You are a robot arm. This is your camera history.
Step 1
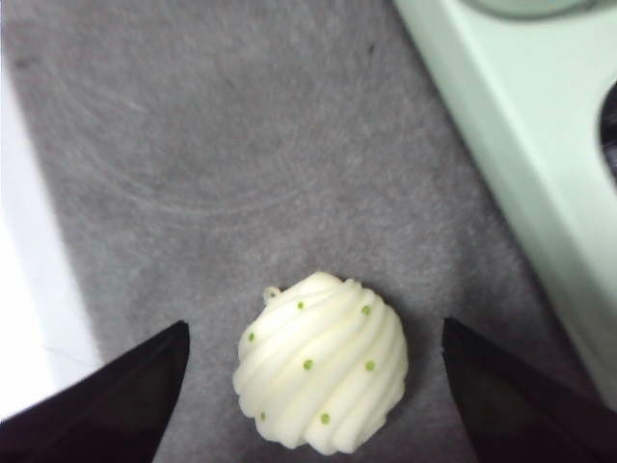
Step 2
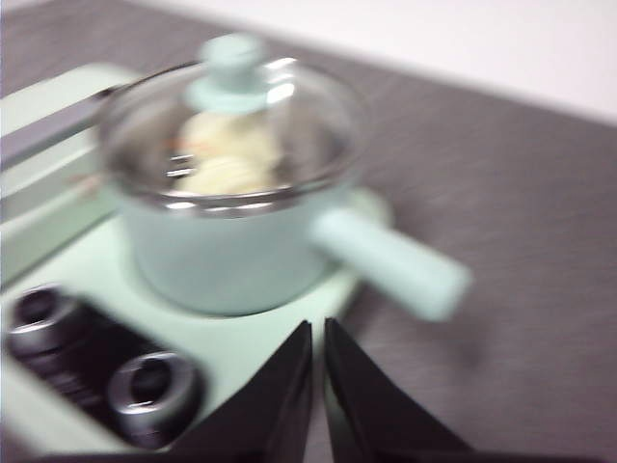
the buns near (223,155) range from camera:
28.4 cm
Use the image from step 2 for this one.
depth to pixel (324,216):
23.5 cm
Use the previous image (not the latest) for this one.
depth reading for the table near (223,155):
17.3 cm
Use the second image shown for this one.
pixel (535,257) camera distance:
39.3 cm
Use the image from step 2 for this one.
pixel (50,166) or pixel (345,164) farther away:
Pixel (50,166)
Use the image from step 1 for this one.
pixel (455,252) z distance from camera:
16.8 cm
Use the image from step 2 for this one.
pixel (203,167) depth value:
26.6 cm
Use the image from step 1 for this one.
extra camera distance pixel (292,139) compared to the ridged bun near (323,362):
4.8 cm
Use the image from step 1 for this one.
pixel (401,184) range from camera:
17.3 cm
